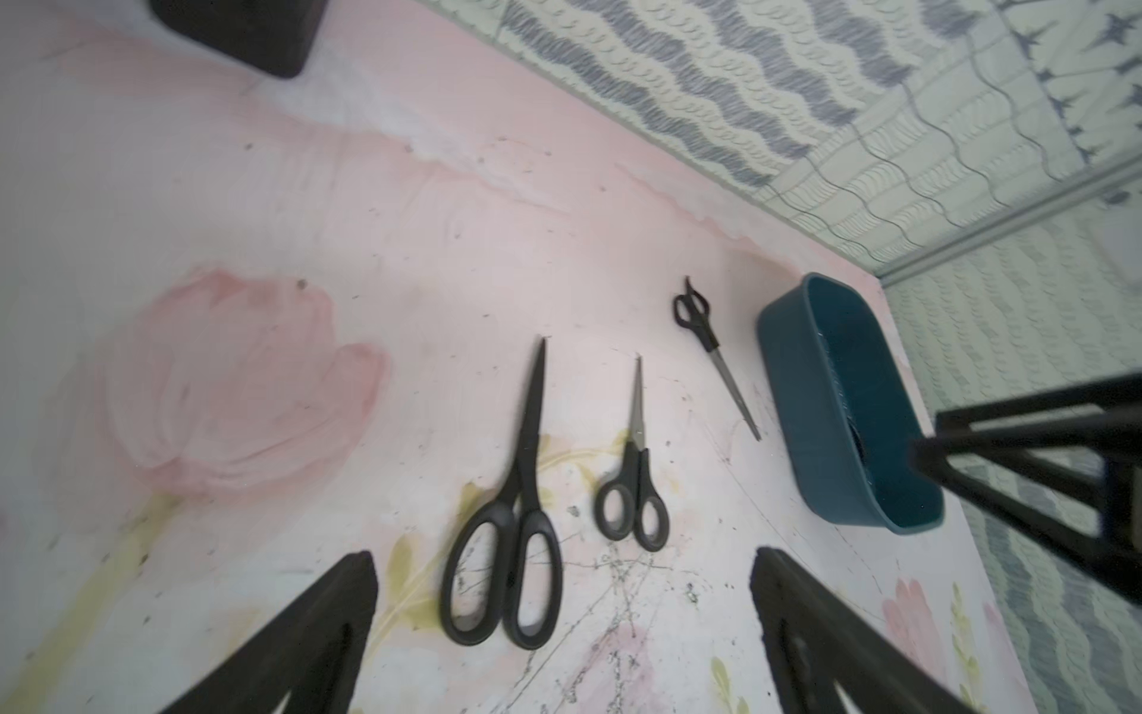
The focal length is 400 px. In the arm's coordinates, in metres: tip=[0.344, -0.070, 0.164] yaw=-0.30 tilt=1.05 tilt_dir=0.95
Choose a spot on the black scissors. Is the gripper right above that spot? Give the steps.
Black scissors: at (513, 529)
Spot straight below the gripper: (424, 578)
Gap right in the image ≈ 0.043 m
Gap up in the image ≈ 0.023 m
Image right, in the arm's axes = (cos(yaw), sin(yaw)) = (cos(-0.30), sin(-0.30)) = (0.955, -0.296)
Image up, in the arm's axes = (-sin(yaw), cos(yaw)) = (0.296, 0.955)
Move = gap right * image right + gap up * image up = 0.043 * (0.955, -0.296) + 0.023 * (0.296, 0.955) = (0.048, 0.009) m
New position = tip + move = (0.344, -0.070) + (0.048, 0.009) = (0.392, -0.061) m
Length of the move = sqrt(0.048^2 + 0.009^2) = 0.049 m
Lined up (within 0.02 m)? 0.049 >= 0.02, so no
